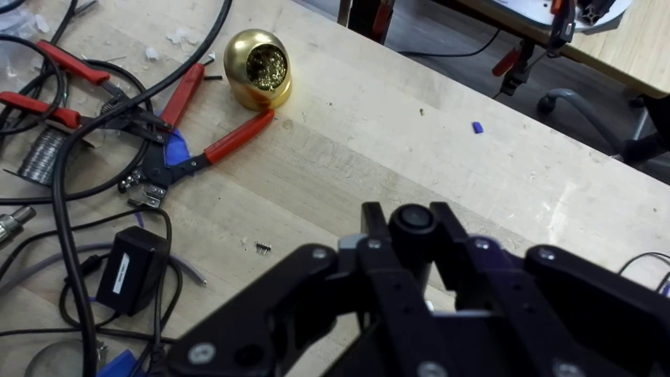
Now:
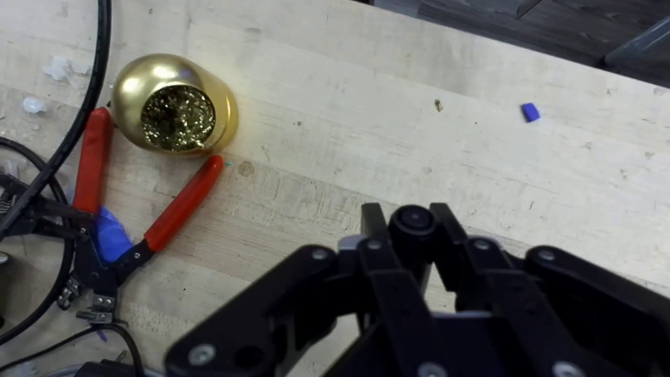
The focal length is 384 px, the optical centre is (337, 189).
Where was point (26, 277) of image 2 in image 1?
[95, 167]
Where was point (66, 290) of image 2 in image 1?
[129, 177]
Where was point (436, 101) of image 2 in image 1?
[421, 109]
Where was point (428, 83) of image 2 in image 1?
[417, 98]
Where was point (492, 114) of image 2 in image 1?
[454, 124]
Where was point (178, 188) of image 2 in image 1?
[235, 126]
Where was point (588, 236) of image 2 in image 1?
[509, 212]
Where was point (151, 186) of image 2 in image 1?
[217, 122]
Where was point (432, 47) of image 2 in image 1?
[422, 78]
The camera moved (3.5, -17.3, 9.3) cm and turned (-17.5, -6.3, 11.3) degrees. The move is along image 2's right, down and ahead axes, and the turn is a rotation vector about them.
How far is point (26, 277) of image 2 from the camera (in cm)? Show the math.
In image 1: (95, 167)
Lens distortion: small
Corrected for the turn = (95, 167) rotated by (17.5, 6.3, -11.3) degrees = (130, 94)
Disparity in y = 94 − 277 = -183 px
Pixels from centre = 94 − 189 = -95 px
Depth = (focal length × move down − pixels from centre × move ahead) / disparity = (384 × (-17.3) − (-95) × 9.3) / (-183) = (-6643.2 − (-883.5)) / (-183) = -5759.7 / (-183) = 31.5 cm
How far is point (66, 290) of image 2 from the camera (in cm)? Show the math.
In image 1: (129, 177)
Lens distortion: small
Corrected for the turn = (129, 177) rotated by (17.5, 6.3, -11.3) degrees = (164, 97)
Disparity in y = 97 − 290 = -193 px
Pixels from centre = 97 − 189 = -92 px
Depth = (focal length × move down − pixels from centre × move ahead) / disparity = (384 × (-17.3) − (-92) × 9.3) / (-193) = (-6643.2 − (-855.6)) / (-193) = -5787.6 / (-193) = 30.0 cm
